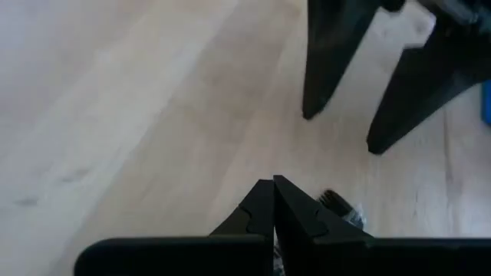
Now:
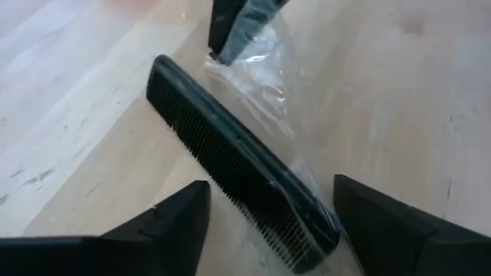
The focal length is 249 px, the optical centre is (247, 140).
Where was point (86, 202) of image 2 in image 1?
[141, 201]
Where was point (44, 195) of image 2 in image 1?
[85, 192]
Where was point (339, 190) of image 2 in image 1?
on the gripper
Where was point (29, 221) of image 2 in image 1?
[73, 222]
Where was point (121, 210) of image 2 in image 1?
[183, 208]
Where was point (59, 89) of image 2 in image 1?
[68, 61]
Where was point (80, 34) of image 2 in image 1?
out of view
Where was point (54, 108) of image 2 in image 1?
[67, 85]
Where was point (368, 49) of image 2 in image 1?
[367, 75]
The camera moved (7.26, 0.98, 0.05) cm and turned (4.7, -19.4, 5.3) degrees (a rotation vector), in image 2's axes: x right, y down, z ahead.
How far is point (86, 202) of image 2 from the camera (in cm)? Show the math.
Match in image 1: (141, 201)
Lens distortion: small
Without the rotation = (141, 201) rotated by (-4.7, 19.4, -5.3) degrees = (236, 223)
Shift in x = 236 - 86 = 150 px
Pixels from centre = 236 - 247 = -11 px
Depth = (focal length * move right - pixels from centre * move ahead) / shift = (249 * 7.26 - (-11) * 0.05) / 150 = (1807.74 - (-0.55)) / 150 = 1808.29 / 150 = 12.1 cm
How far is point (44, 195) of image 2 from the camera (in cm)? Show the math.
Match in image 1: (85, 192)
Lens distortion: small
Without the rotation = (85, 192) rotated by (-4.7, 19.4, -5.3) degrees = (190, 215)
Shift in x = 190 - 44 = 146 px
Pixels from centre = 190 - 247 = -57 px
Depth = (focal length * move right - pixels from centre * move ahead) / shift = (249 * 7.26 - (-57) * 0.05) / 146 = (1807.74 - (-2.85)) / 146 = 1810.59 / 146 = 12.4 cm
